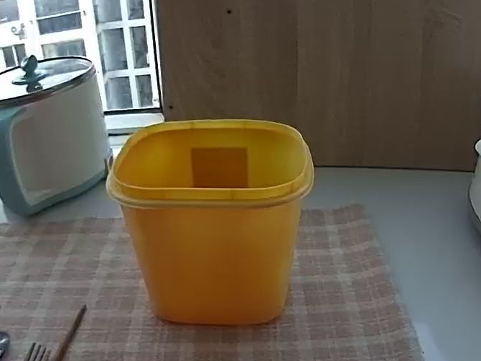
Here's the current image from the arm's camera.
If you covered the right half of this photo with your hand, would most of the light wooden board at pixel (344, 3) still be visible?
no
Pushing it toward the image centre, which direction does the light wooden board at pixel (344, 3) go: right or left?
left
